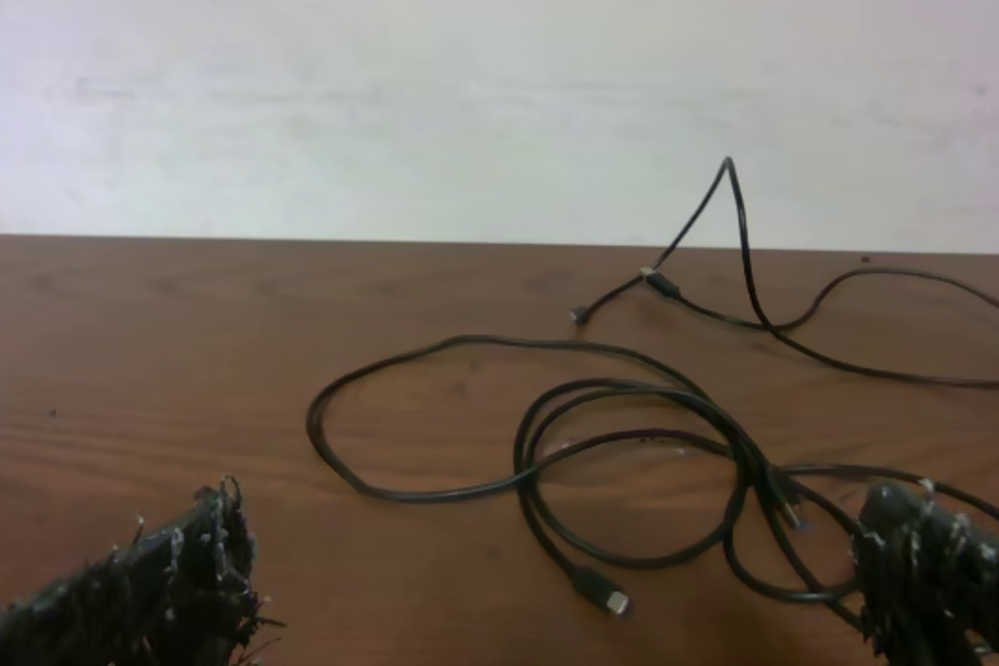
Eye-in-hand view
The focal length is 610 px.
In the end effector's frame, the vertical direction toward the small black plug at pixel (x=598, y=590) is down.
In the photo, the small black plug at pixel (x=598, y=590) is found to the right of the gripper.
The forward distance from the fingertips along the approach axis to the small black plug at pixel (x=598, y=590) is 4.8 inches.
